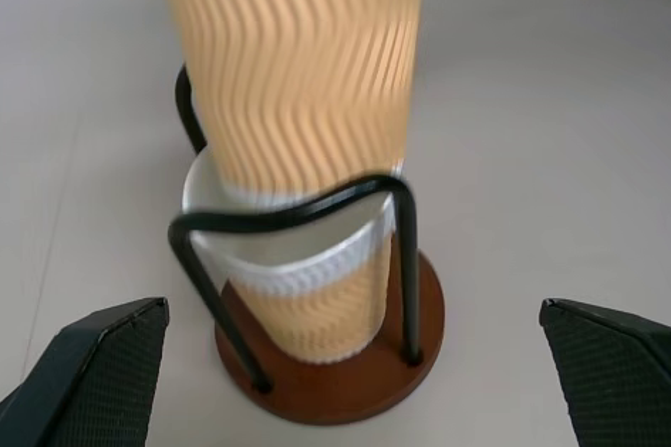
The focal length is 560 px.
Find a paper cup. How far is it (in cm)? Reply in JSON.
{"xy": [297, 21], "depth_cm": 11.3}
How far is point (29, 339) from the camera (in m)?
0.288
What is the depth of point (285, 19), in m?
0.113
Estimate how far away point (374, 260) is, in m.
0.180
